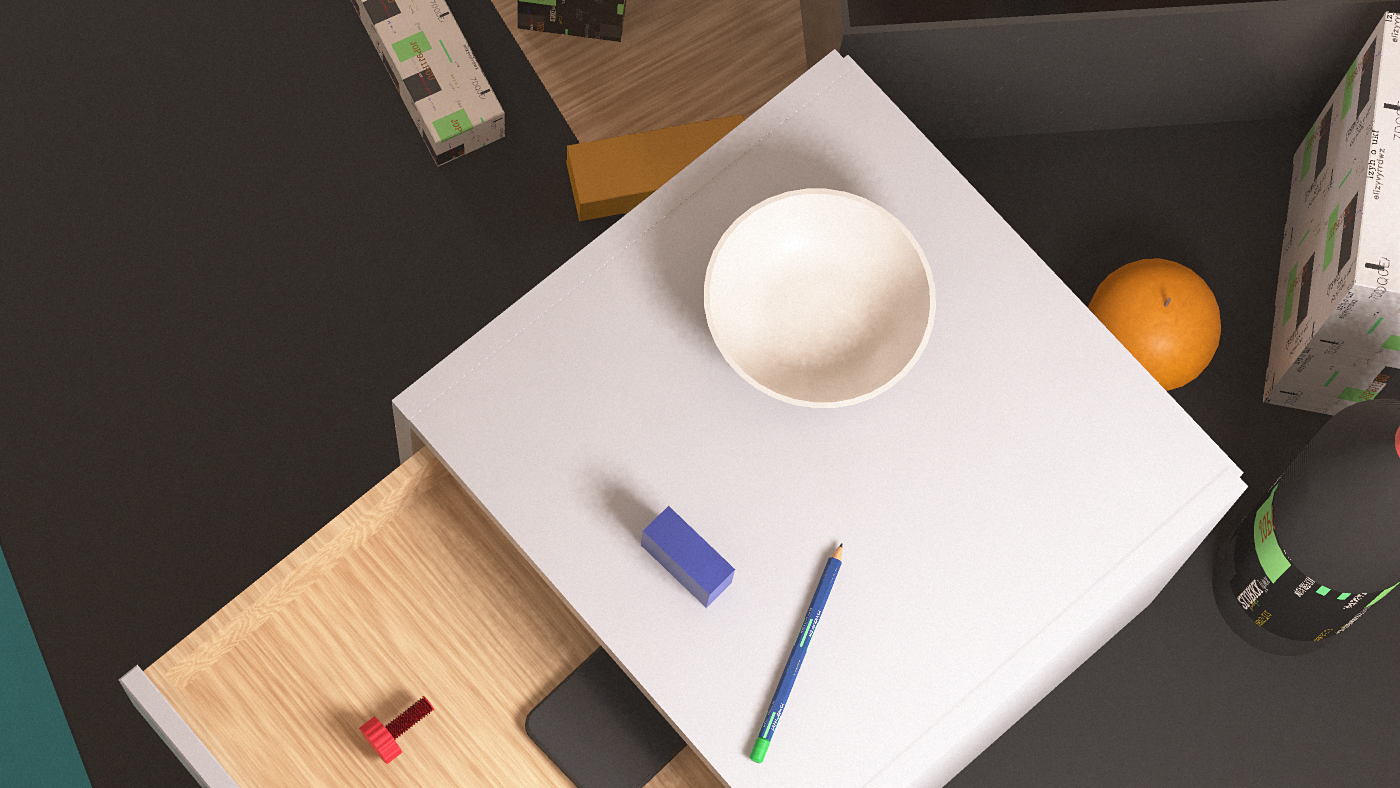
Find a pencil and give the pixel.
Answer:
(796, 657)

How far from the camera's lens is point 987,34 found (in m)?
1.73

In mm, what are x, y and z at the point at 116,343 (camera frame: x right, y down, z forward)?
(-353, -31, 1813)

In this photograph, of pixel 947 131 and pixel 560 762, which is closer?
pixel 560 762

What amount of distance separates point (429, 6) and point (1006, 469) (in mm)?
522

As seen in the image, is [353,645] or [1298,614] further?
[1298,614]

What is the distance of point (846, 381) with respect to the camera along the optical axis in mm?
1550

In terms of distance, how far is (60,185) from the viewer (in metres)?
1.84

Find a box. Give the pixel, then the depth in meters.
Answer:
(1343,244), 1.687 meters

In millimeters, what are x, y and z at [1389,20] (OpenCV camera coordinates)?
(388, -210, 1688)

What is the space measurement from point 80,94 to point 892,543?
2.095ft

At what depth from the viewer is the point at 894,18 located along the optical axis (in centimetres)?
190.4

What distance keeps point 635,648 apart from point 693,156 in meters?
0.43

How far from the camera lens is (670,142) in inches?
72.41

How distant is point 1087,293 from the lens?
185.8cm

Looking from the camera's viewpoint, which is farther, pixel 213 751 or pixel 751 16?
pixel 751 16

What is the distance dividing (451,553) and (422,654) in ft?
0.19

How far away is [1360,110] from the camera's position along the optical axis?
171.0 centimetres

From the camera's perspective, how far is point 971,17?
1.91m
